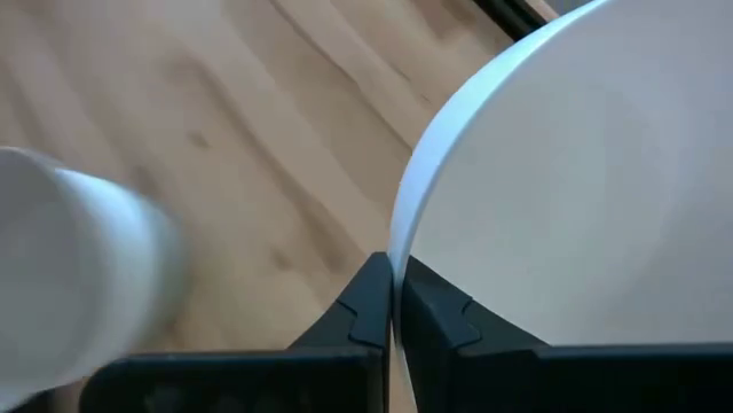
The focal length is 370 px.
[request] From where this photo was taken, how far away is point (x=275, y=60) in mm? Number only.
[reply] 361
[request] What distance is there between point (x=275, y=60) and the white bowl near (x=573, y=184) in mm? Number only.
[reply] 310
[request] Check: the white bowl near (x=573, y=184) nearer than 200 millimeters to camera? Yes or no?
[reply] Yes.
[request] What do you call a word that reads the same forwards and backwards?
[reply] A palindrome
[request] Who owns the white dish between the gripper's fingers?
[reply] Can't tell from the photo
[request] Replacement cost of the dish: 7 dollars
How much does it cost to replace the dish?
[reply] It costs 7 dollars to replace the dish.
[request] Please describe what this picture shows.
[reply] A black gripper holds the rim of a white, rounded dish above a light wooden surface, with a blurry white cup-like object on the left.
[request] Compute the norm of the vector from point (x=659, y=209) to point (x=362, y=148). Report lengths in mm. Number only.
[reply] 233
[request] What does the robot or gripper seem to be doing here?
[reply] Gripping a white dish by its rim
